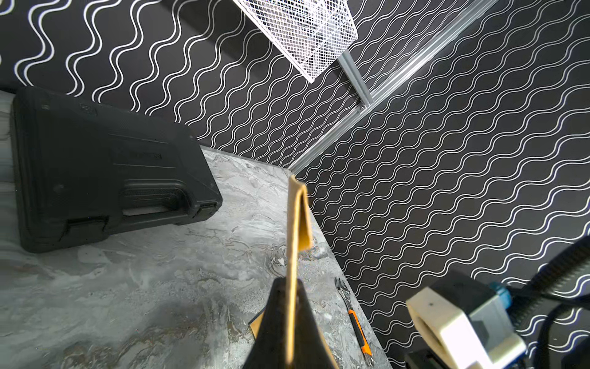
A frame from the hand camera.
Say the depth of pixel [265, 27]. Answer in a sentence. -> The depth of pixel [265, 27] is 27.5 cm.
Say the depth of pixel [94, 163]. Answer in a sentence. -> The depth of pixel [94, 163] is 25.1 cm.
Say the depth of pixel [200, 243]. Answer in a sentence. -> The depth of pixel [200, 243] is 37.3 cm.
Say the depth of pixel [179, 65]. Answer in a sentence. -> The depth of pixel [179, 65] is 39.9 cm.
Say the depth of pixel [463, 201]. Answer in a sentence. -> The depth of pixel [463, 201] is 59.6 cm.
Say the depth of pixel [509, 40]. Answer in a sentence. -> The depth of pixel [509, 40] is 58.9 cm.
